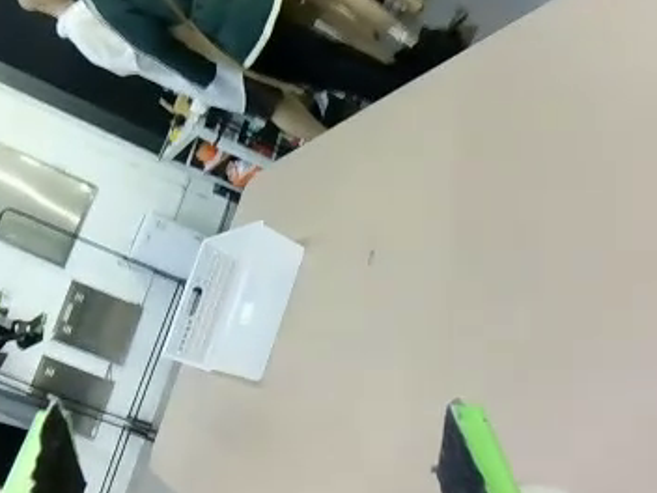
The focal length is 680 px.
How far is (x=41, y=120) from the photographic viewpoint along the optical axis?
13.256 feet

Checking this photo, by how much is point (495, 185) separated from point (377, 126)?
0.309 m

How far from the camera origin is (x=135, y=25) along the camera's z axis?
2033mm

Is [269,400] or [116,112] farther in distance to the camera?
[116,112]

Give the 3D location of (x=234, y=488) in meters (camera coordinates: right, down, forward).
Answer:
(-0.114, 0.308, 0.816)

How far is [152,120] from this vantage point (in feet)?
14.201

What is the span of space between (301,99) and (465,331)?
2284mm

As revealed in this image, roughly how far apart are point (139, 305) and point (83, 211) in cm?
69.8

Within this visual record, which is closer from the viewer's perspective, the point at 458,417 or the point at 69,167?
the point at 458,417

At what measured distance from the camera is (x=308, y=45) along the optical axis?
2247 millimetres

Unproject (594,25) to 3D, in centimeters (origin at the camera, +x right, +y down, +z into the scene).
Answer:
(23.9, -19.0, 54.5)

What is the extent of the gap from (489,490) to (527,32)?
61.9 centimetres

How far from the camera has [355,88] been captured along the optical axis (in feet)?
7.785

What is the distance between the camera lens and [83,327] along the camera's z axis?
399.9 cm

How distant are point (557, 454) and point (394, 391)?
21.3 cm

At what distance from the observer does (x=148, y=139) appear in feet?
14.083

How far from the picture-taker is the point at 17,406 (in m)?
3.757

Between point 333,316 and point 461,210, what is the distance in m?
0.222

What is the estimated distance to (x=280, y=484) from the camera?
2.361 ft

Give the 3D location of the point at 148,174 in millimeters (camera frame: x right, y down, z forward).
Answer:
(-1178, -469, 4304)

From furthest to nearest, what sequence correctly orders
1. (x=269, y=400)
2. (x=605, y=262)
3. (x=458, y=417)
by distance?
(x=269, y=400), (x=605, y=262), (x=458, y=417)

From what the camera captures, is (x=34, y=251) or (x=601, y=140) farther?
(x=34, y=251)

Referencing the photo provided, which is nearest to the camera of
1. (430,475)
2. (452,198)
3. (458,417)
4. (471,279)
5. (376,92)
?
(458,417)
